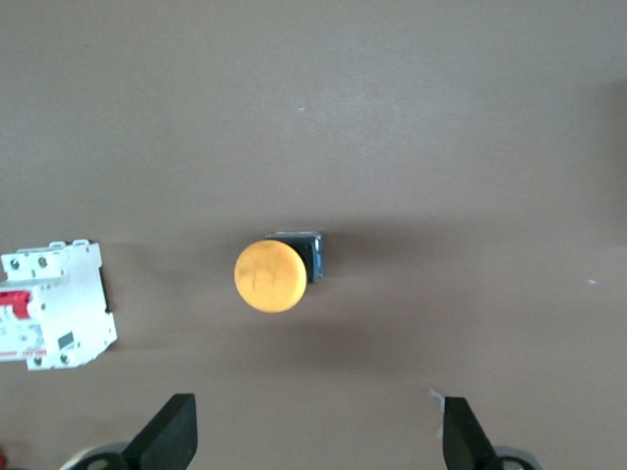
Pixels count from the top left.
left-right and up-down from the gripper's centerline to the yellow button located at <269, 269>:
Left by 3.1 cm / up by 4.5 cm.
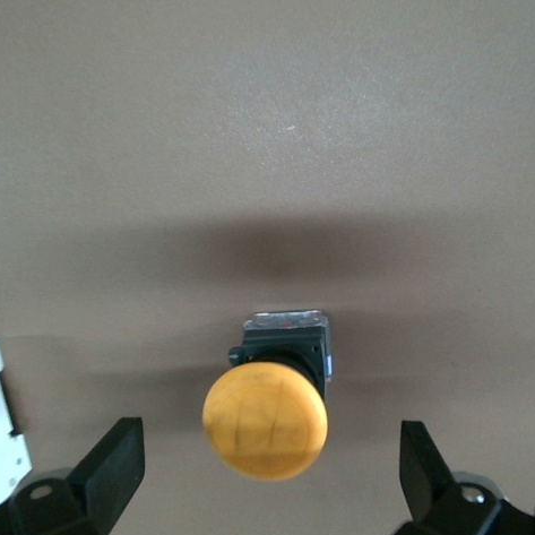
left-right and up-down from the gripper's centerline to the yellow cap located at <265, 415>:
Left by 0.1 cm / up by 2.1 cm.
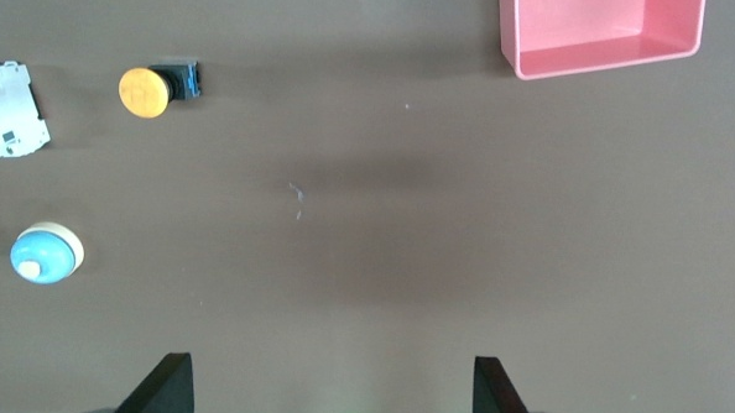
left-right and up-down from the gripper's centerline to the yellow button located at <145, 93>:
Left by 16.2 cm / up by 11.4 cm.
